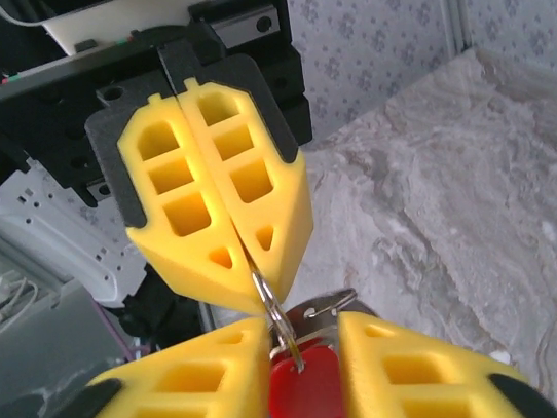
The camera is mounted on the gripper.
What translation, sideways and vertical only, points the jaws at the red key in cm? 0.1 centimetres right, 3.0 centimetres down
